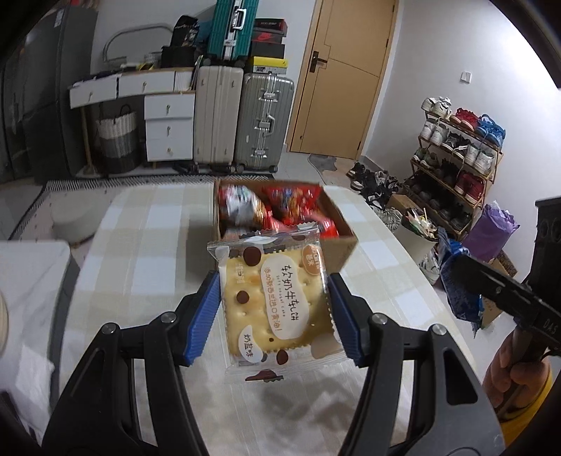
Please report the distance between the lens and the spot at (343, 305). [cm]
Approx. 9.1 cm
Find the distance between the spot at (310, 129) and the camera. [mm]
Approx. 2750 mm
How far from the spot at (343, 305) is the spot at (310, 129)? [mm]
Approx. 2993 mm
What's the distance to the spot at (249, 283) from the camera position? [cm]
Approx. 11.8 cm
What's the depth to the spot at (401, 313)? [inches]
Approx. 15.7 in
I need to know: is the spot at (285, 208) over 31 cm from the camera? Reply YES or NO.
YES
